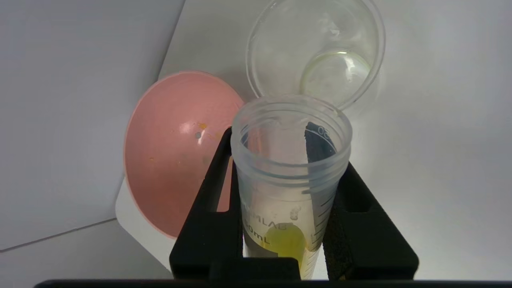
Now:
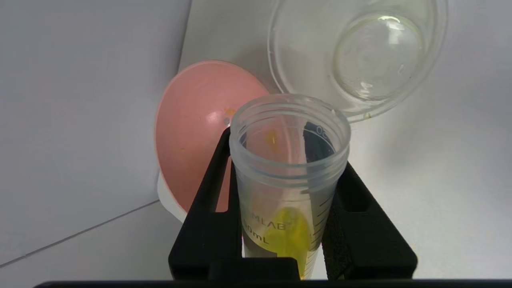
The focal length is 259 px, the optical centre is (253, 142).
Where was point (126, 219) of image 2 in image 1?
[76, 235]
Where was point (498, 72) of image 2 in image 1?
[427, 103]
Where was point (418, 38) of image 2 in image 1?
[369, 72]
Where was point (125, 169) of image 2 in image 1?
[85, 179]
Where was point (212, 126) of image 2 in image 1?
[184, 138]
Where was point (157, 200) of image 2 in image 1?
[113, 218]
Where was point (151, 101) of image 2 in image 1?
[124, 111]
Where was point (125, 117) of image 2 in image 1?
[94, 123]
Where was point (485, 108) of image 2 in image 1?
[420, 132]
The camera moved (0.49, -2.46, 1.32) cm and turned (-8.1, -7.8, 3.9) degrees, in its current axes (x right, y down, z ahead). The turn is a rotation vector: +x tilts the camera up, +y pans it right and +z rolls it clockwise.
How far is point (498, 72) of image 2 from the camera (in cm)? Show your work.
In image 1: (427, 103)
Lens distortion: small
Corrected for the turn = (427, 103) rotated by (8.1, 7.8, -3.9) degrees = (487, 43)
Parallax in y = 43 - 72 = -29 px
Pixels from centre = 43 - 142 = -99 px
Depth = (focal length * move down - pixels from centre * move ahead) / parallax = (259 * (-2.46) - (-99) * 1.32) / (-29) = (-637.14 - (-130.68)) / (-29) = -506.46 / (-29) = 17.5 cm
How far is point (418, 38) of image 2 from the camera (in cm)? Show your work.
In image 1: (369, 72)
Lens distortion: small
Corrected for the turn = (369, 72) rotated by (8.1, 7.8, -3.9) degrees = (415, 13)
Parallax in y = 13 - 38 = -25 px
Pixels from centre = 13 - 142 = -129 px
Depth = (focal length * move down - pixels from centre * move ahead) / parallax = (259 * (-2.46) - (-129) * 1.32) / (-25) = (-637.14 - (-170.28)) / (-25) = -466.86 / (-25) = 18.7 cm
